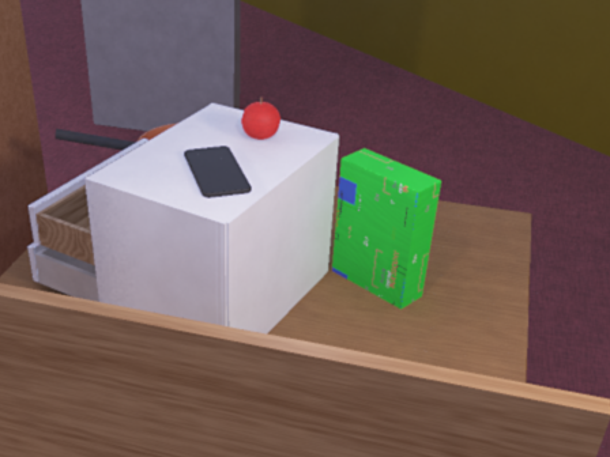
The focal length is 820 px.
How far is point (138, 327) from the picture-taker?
80.0cm

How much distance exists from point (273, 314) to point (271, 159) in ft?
0.833

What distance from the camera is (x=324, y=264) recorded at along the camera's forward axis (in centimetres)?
148.7

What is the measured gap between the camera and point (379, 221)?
138.5 cm

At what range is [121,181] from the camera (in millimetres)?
1209

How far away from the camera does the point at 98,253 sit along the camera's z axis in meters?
1.274

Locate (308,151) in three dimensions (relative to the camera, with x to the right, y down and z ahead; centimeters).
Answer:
(0.5, -12.1, 132.1)

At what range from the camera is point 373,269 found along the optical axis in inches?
56.46

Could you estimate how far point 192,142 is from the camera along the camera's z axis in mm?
1336

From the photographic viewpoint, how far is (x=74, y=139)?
5.432 ft

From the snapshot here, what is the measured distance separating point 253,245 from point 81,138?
0.626 meters

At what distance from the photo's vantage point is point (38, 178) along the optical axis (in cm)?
194.8

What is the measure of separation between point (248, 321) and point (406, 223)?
11.89 inches

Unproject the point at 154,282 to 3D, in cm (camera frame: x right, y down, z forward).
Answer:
(-23.0, 8.2, 123.9)

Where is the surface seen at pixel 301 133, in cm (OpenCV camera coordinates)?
(-0.6, -15.6, 137.8)
